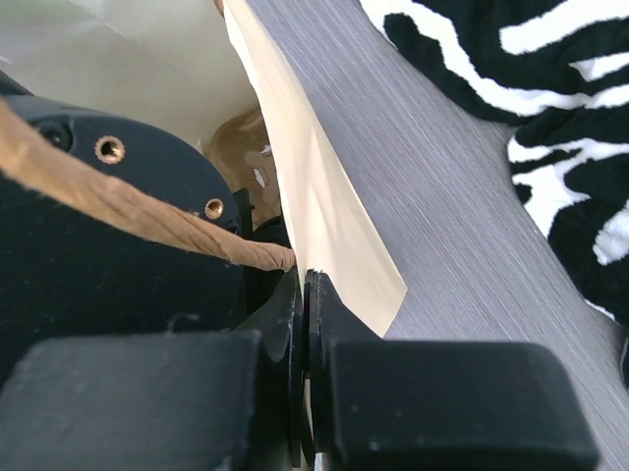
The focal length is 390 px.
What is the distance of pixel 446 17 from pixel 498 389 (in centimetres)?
41.6

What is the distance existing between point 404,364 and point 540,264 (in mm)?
421

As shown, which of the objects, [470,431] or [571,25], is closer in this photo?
[470,431]

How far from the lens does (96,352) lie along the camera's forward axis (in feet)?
0.111

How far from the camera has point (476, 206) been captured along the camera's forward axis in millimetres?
396

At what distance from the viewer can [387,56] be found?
41.3cm

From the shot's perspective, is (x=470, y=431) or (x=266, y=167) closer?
(x=470, y=431)

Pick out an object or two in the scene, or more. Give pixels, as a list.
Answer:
- twisted brown paper handle (147,221)

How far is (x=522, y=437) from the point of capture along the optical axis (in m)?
0.029

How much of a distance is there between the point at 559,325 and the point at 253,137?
1.175ft

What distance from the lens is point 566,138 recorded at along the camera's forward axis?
0.335 m

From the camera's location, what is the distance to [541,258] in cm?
39.1

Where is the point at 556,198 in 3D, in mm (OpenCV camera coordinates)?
(237, -36, 376)

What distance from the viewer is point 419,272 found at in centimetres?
38.8

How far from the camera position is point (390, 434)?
0.030 metres

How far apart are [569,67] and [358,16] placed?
21.8cm

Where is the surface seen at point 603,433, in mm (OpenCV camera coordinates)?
(282, 194, 373)

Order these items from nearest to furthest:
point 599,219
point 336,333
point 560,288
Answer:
point 336,333 < point 599,219 < point 560,288
